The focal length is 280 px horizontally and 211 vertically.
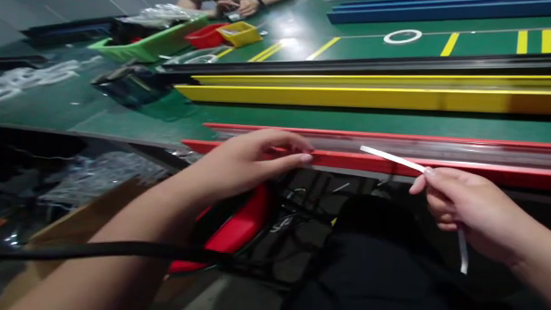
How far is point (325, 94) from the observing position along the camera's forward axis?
1.773ft

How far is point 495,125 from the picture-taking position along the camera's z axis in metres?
0.332

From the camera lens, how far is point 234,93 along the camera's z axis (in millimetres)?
717

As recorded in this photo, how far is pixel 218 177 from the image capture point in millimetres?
329

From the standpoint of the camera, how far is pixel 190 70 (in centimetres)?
94.7

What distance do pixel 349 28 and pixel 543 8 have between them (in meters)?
0.579

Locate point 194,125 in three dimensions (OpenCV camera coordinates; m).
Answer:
(-0.157, -0.090, 0.753)

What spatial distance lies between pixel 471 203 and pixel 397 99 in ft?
0.984

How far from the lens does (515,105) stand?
1.020 feet

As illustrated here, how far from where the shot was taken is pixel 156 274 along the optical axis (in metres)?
0.345

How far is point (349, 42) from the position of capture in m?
0.791

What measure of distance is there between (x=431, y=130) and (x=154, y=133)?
619mm

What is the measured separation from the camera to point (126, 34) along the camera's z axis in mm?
1217

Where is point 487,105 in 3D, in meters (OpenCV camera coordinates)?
(0.308, -0.103, 0.340)

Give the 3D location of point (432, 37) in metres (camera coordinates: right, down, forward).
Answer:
(0.381, -0.416, 0.621)

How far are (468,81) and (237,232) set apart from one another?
61.9 centimetres

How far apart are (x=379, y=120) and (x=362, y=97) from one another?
0.219 feet
